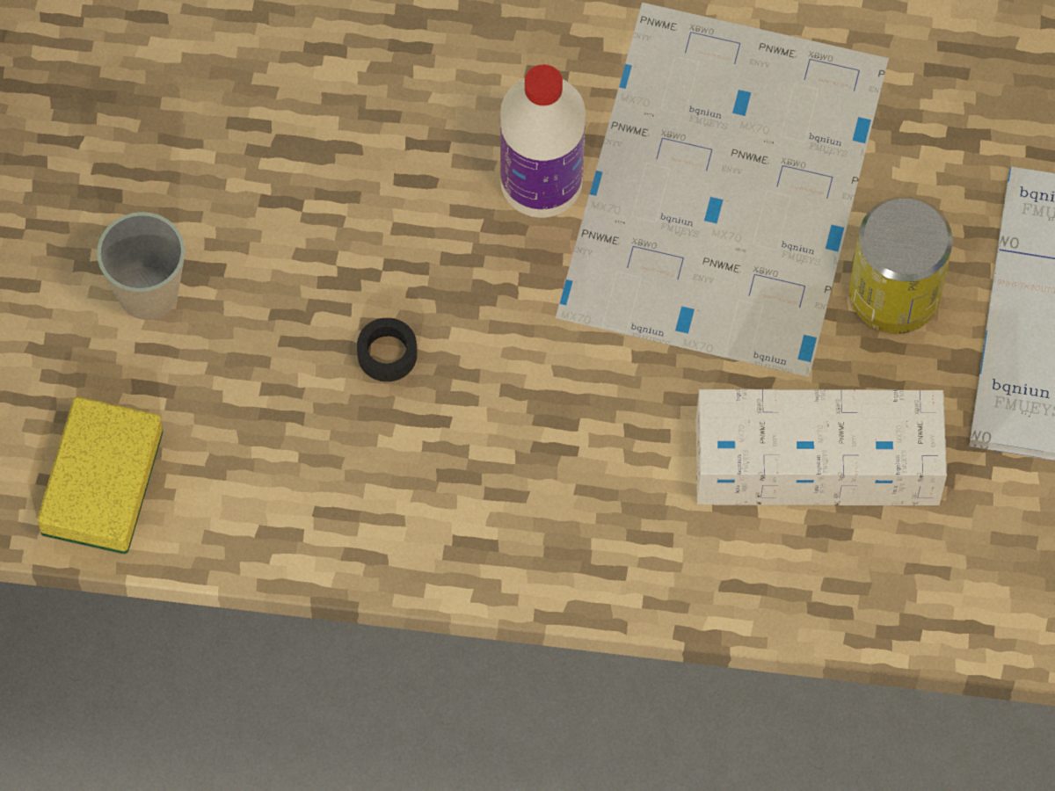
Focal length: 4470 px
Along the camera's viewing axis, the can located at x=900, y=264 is 11.5 ft out.
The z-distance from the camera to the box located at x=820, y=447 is 11.4 ft.
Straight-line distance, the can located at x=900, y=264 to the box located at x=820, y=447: 0.5 ft.
